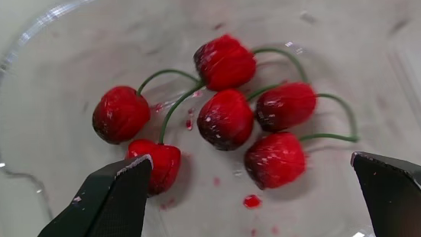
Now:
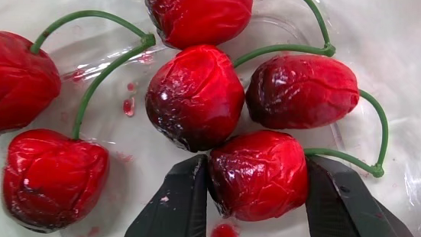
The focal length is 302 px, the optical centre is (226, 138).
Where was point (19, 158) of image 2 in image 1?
[134, 154]
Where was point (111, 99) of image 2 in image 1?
[178, 119]
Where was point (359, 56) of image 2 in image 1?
[335, 82]
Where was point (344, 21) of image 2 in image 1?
[324, 61]
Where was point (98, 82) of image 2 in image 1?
[171, 110]
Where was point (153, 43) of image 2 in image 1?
[203, 84]
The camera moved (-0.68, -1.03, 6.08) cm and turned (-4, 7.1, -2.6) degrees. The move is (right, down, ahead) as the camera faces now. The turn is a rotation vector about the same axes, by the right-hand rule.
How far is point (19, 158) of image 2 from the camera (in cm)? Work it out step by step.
Same point in image 1: (134, 154)
Lens distortion: small
Corrected for the turn = (134, 154) rotated by (4, -7.1, 2.6) degrees = (91, 128)
Disparity in x = 91 - 19 = 72 px
Pixels from centre = 91 - 226 = -135 px
Depth = (focal length · move right - pixels from centre · move ahead) / disparity = (302 · (-0.68) - (-135) · 6.08) / 72 = (-205.36 - (-820.8)) / 72 = 615.44 / 72 = 8.5 cm
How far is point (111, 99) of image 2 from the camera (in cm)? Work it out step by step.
Same point in image 1: (178, 119)
Lens distortion: small
Corrected for the turn = (178, 119) rotated by (4, -7.1, 2.6) degrees = (140, 94)
Disparity in x = 140 - 111 = 29 px
Pixels from centre = 140 - 226 = -86 px
Depth = (focal length · move right - pixels from centre · move ahead) / disparity = (302 · (-0.68) - (-86) · 6.08) / 29 = (-205.36 - (-522.88)) / 29 = 317.52 / 29 = 10.9 cm
